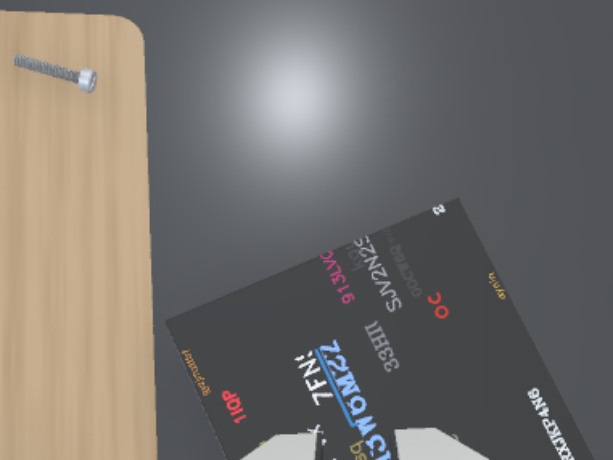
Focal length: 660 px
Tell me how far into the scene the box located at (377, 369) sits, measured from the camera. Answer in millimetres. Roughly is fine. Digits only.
201
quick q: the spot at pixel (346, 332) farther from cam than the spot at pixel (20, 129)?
no
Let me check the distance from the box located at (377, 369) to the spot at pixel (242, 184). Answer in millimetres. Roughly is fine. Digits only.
117
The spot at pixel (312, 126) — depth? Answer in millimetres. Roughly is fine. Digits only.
301
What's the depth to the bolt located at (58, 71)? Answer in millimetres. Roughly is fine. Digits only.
285
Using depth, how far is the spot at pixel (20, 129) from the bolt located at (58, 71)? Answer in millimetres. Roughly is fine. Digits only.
28
